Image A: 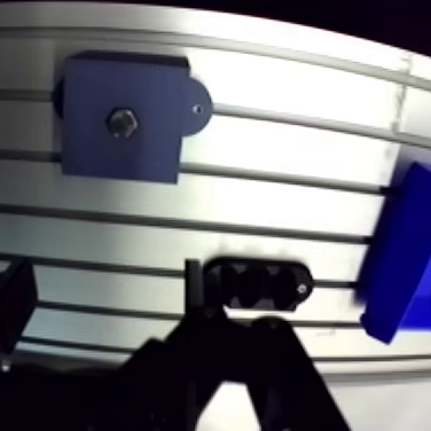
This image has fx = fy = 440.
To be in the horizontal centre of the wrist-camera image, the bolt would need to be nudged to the right.
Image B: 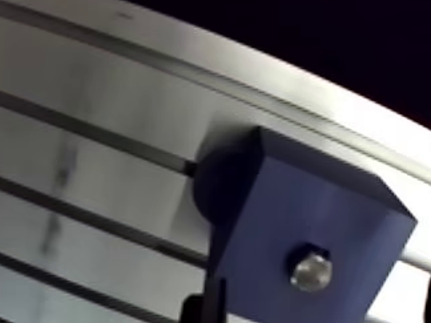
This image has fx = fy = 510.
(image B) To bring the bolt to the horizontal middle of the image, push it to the left.
